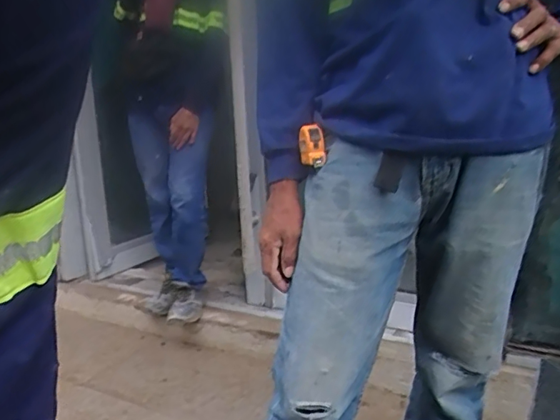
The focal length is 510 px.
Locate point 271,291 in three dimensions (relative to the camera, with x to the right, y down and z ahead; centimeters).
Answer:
(-3.3, 30.0, 187.9)

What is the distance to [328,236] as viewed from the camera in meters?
0.725

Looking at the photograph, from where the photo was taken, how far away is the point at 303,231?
75.9 cm

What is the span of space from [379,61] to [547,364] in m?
0.599

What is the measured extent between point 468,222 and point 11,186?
59.8cm

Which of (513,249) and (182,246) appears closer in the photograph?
(513,249)

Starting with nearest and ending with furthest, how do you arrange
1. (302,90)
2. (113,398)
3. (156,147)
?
1. (302,90)
2. (113,398)
3. (156,147)

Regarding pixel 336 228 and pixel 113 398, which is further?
pixel 113 398

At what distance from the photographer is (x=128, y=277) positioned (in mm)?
2422

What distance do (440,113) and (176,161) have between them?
4.283 ft

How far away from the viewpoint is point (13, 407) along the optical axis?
288 mm

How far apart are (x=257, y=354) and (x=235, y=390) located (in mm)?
186

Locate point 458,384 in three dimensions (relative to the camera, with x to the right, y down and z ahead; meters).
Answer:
(0.278, 0.272, 0.798)

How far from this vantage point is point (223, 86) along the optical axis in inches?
91.20

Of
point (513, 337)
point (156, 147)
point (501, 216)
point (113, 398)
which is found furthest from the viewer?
point (156, 147)

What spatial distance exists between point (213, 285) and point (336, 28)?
1.639 m

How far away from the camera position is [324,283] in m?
0.727

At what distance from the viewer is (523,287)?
1360 mm

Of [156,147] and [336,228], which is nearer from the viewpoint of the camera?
[336,228]

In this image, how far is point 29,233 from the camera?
0.276 metres

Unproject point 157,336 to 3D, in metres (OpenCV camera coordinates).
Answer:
(-0.479, 0.496, 2.005)

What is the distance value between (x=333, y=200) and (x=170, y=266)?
4.534ft

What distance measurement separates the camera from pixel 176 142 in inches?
72.82
